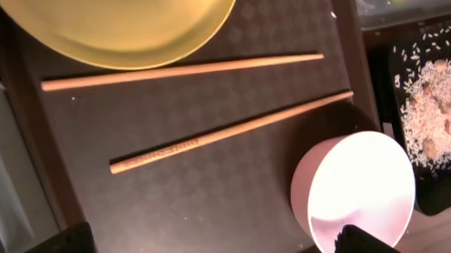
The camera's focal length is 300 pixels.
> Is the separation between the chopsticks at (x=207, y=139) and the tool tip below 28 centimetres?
Yes
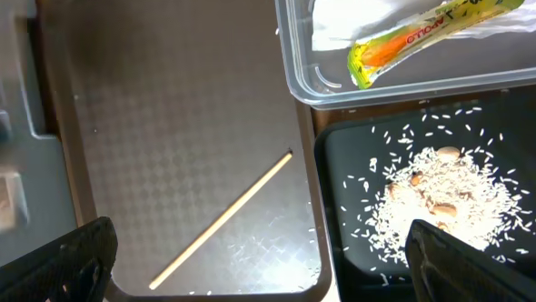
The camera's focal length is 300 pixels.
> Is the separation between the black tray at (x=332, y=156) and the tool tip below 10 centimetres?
No
